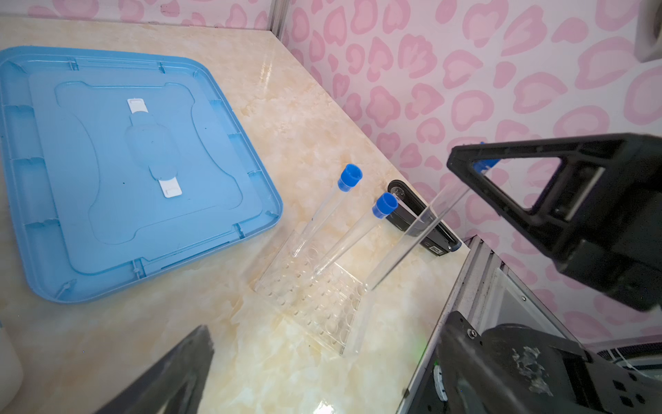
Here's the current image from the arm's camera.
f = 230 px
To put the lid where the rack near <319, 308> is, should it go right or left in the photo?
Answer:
right
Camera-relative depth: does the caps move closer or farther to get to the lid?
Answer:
farther
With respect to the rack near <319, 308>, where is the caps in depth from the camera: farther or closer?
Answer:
closer
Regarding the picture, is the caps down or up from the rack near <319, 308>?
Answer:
up
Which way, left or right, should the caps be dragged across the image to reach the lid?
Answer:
left
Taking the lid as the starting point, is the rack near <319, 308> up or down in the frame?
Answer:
down
